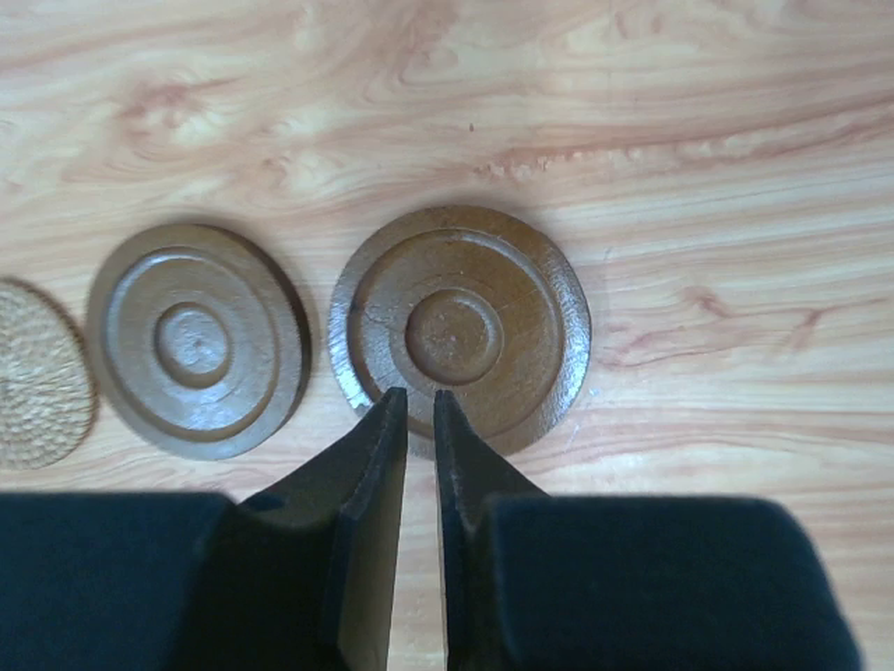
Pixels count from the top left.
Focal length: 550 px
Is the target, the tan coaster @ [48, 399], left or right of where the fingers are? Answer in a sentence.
With the gripper as reference, the tan coaster @ [48, 399] sits to the left.
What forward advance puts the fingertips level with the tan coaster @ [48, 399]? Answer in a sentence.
The approach-axis offset between the TCP and the tan coaster @ [48, 399] is 69 mm.
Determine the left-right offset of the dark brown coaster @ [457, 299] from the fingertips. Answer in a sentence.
The side-to-side move that centers the gripper on the dark brown coaster @ [457, 299] is 12 mm to the right.
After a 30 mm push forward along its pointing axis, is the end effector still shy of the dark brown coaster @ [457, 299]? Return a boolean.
true
